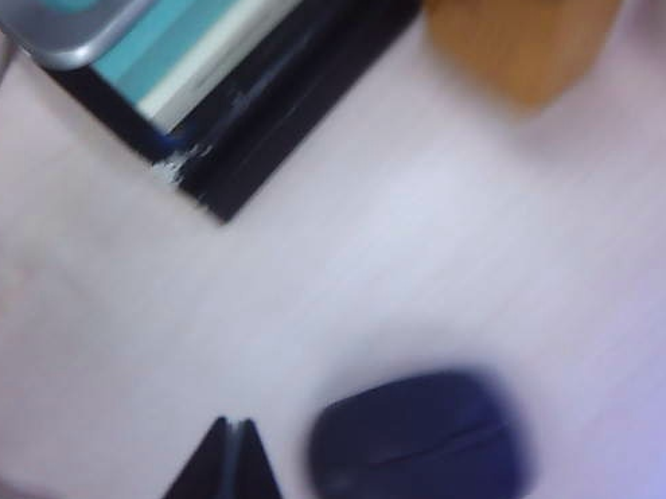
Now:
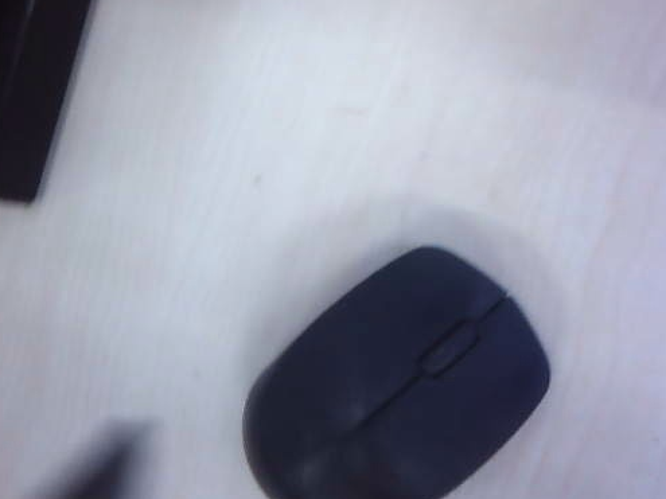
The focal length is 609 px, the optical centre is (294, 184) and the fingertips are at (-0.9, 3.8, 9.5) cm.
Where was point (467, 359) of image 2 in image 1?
[470, 452]
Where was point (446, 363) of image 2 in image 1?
[454, 450]
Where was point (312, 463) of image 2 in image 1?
[347, 476]
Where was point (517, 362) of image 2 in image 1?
[503, 468]
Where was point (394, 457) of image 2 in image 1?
[403, 492]
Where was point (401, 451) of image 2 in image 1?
[409, 490]
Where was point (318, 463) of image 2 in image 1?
[350, 478]
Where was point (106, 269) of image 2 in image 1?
[250, 290]
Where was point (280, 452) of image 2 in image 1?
[327, 462]
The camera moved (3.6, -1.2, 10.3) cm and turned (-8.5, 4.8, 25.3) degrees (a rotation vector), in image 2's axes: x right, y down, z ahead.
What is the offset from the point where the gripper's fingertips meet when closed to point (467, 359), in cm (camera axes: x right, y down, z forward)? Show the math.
Match in image 1: (470, 452)
Lens distortion: small
With the camera's turn undone = (470, 452) rotated by (8.5, -4.8, -25.3) degrees = (483, 266)
Disparity in y = 266 - 359 = -93 px
Pixels from centre = 266 - 184 = 82 px
Depth = (focal length · move down - pixels from centre · move ahead) / disparity = (609 · (-1.2) - 82 · 10.3) / (-93) = (-730.8 - 844.6) / (-93) = -1575.4 / (-93) = 16.9 cm
Right of the camera = (x - centre x) · depth / focal length = (467 - 294) · 16.9 / 609 = 4.8 cm
Down from the camera = (y - centre y) · depth / focal length = (359 - 184) · 16.9 / 609 = 4.9 cm
Offset = (right, down, depth) - fingertips = (4.8, 4.9, 16.9) - (-0.9, 3.8, 9.5) = (5.7, 1.1, 7.4) cm
Is that point where the fingertips would close? no
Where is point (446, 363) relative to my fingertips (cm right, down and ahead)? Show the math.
Match in image 1: (454, 450)
Lens distortion: small
With the camera's turn undone = (454, 450) rotated by (8.5, -4.8, -25.3) degrees = (469, 271)
Disparity in y = 271 - 363 = -92 px
Pixels from centre = 271 - 184 = 87 px
Depth = (focal length · move down - pixels from centre · move ahead) / disparity = (609 · (-1.2) - 87 · 10.3) / (-92) = (-730.8 - 896.1) / (-92) = -1626.9 / (-92) = 17.7 cm
Right of the camera = (x - centre x) · depth / focal length = (446 - 294) · 17.7 / 609 = 4.4 cm
Down from the camera = (y - centre y) · depth / focal length = (363 - 184) · 17.7 / 609 = 5.2 cm
Offset = (right, down, depth) - fingertips = (4.4, 5.2, 17.7) - (-0.9, 3.8, 9.5) = (5.3, 1.4, 8.2) cm
Is that point where the fingertips would close? no
